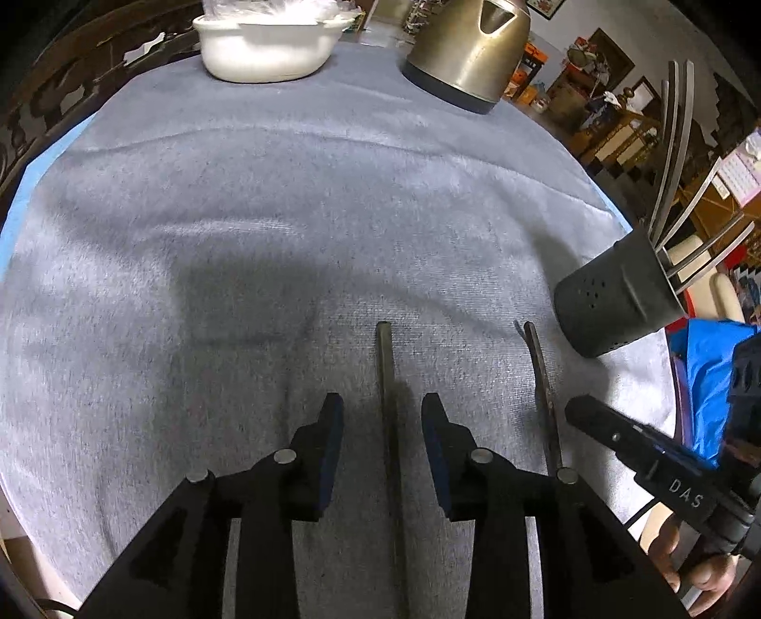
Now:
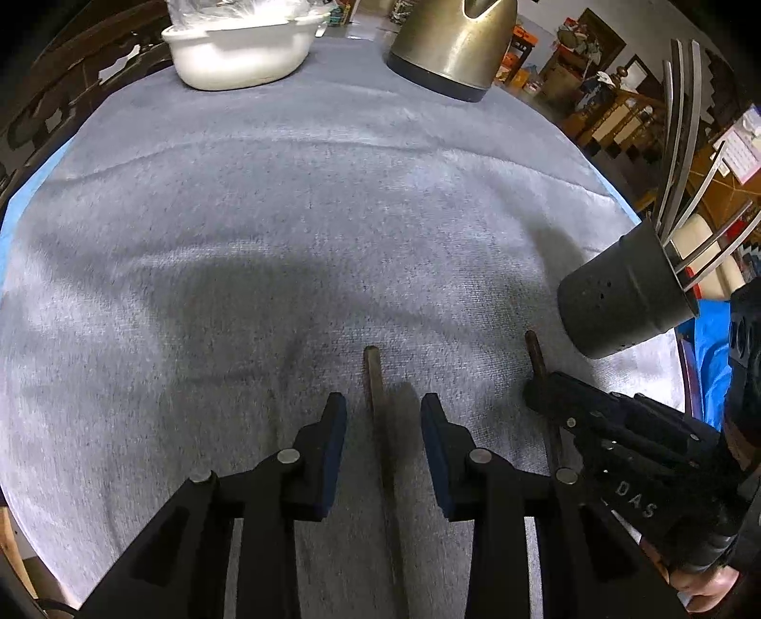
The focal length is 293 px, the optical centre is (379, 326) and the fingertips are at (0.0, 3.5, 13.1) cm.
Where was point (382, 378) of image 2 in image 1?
[392, 353]
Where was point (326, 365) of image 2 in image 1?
[341, 336]
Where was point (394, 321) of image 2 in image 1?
[405, 301]
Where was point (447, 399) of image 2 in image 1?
[452, 378]
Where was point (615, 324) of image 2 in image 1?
[608, 322]
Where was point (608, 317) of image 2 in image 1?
[601, 316]
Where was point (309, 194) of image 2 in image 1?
[328, 184]
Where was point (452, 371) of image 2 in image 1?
[456, 351]
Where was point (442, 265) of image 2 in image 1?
[449, 257]
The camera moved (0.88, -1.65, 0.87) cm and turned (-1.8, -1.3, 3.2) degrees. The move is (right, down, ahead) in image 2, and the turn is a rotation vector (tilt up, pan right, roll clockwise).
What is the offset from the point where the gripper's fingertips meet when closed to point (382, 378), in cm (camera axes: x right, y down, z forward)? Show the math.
In image 1: (392, 353)
Lens distortion: small
Without the rotation = (392, 353) rotated by (1.8, 1.3, -3.2) degrees = (400, 343)
Shift in y = 343 - 378 = -35 px
Pixels from centre = 343 - 326 = 17 px
Depth = (focal length * move down - pixels from centre * move ahead) / shift = (293 * (-1.65) - 17 * 0.87) / (-35) = (-483.45 - 14.79) / (-35) = -498.24 / (-35) = 14.2 cm
Right of the camera = (x - centre x) * depth / focal length = (382 - 379) * 14.2 / 293 = 0.1 cm
Down from the camera = (y - centre y) * depth / focal length = (378 - 326) * 14.2 / 293 = 2.5 cm
Offset = (right, down, depth) - fingertips = (0.1, 2.5, 14.2) - (0.0, 3.5, 13.1) = (0.1, -1.0, 1.1) cm
Between the fingers? maybe
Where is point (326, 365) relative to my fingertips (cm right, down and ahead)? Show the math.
In image 1: (341, 336)
Lens distortion: small
Without the rotation = (341, 336) rotated by (1.8, 1.3, -3.2) degrees = (348, 329)
Shift in y = 329 - 365 = -36 px
Pixels from centre = 329 - 326 = 3 px
Depth = (focal length * move down - pixels from centre * move ahead) / shift = (293 * (-1.65) - 3 * 0.87) / (-36) = (-483.45 - 2.61) / (-36) = -486.06 / (-36) = 13.5 cm
Right of the camera = (x - centre x) * depth / focal length = (326 - 379) * 13.5 / 293 = -2.4 cm
Down from the camera = (y - centre y) * depth / focal length = (365 - 326) * 13.5 / 293 = 1.8 cm
Offset = (right, down, depth) - fingertips = (-2.4, 1.8, 13.5) - (0.0, 3.5, 13.1) = (-2.4, -1.7, 0.4) cm
Between the fingers? maybe
